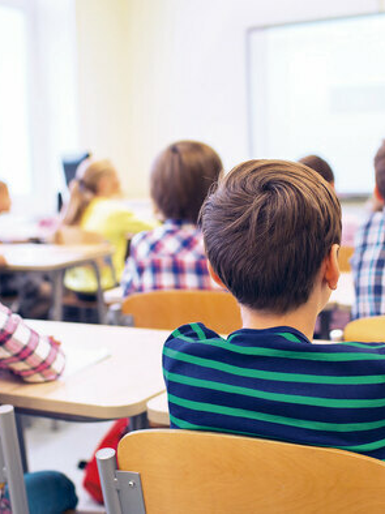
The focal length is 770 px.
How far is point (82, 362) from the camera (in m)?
1.745
